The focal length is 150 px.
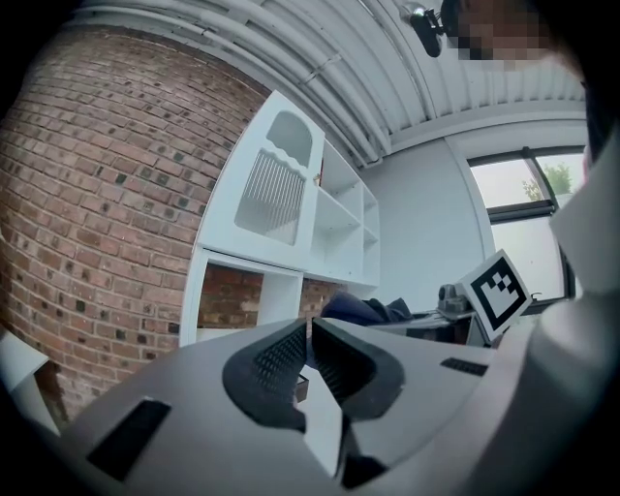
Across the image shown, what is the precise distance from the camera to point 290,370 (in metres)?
0.078

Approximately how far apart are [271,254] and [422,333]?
0.328 metres

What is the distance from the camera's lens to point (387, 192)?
1.357m

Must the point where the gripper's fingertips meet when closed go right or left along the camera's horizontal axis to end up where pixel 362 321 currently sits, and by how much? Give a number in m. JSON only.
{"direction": "right", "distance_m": 0.056}

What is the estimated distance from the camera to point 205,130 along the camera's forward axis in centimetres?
49.4

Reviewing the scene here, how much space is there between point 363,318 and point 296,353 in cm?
10.2

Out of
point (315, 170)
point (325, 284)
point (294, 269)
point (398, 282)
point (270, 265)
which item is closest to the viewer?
point (270, 265)

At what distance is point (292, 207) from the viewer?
42.8 cm

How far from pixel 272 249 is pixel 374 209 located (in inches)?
38.10

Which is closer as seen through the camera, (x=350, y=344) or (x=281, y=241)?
(x=350, y=344)

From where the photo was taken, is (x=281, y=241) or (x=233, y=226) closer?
(x=233, y=226)

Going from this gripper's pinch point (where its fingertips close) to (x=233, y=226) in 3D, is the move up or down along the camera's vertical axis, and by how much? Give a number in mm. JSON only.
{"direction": "up", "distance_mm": 99}

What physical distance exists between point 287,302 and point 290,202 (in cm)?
31.0

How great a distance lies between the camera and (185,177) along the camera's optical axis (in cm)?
45.1

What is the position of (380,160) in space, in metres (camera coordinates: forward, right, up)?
(1.324, 0.743, 0.915)

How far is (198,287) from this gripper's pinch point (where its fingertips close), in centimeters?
26.7

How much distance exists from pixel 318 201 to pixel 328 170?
0.334 metres

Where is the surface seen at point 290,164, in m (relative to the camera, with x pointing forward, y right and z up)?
(0.425, -0.062, 0.263)

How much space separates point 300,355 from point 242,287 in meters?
0.589

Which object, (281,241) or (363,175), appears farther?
(363,175)

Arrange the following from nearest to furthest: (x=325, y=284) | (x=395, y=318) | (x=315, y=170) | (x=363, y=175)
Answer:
(x=395, y=318)
(x=315, y=170)
(x=325, y=284)
(x=363, y=175)

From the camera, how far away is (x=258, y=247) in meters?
0.333

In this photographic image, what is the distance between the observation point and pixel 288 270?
0.409 m

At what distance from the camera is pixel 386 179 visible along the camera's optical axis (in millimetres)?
1399

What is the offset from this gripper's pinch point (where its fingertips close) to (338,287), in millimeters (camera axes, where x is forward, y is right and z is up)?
(993, 217, -260)

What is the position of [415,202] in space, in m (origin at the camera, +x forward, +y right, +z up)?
(1.153, 0.974, 0.408)

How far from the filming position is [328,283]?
1.023 meters
